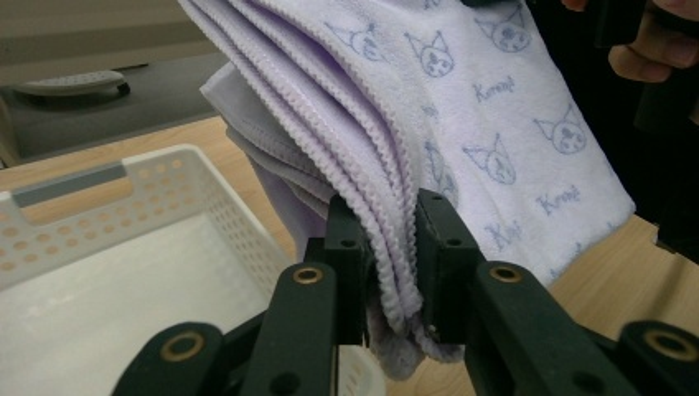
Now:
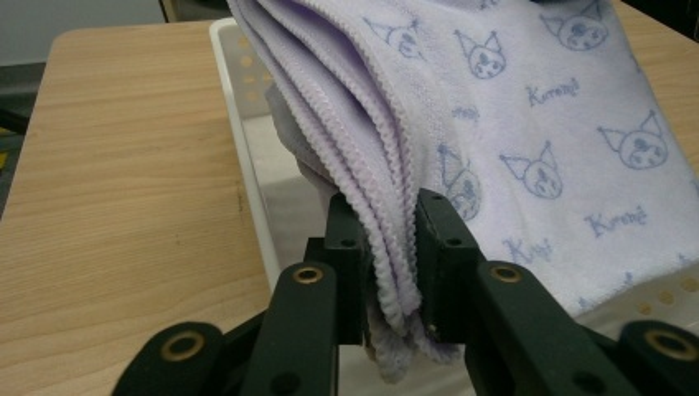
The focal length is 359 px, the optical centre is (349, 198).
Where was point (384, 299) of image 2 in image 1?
moved
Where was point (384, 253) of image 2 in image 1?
moved
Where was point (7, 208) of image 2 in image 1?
out of view
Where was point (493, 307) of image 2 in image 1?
on the gripper
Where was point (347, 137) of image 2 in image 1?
moved
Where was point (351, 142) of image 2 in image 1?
moved
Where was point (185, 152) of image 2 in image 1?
out of view
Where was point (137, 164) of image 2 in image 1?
out of view
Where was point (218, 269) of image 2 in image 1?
out of view
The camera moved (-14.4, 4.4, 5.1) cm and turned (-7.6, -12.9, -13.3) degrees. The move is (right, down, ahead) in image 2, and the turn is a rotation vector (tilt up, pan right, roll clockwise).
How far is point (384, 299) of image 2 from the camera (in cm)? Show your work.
Same point in image 1: it moved, so can't triangulate
Depth ≈ 8.8 cm
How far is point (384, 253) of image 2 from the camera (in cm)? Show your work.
Same point in image 1: it moved, so can't triangulate
Depth ≈ 8.9 cm
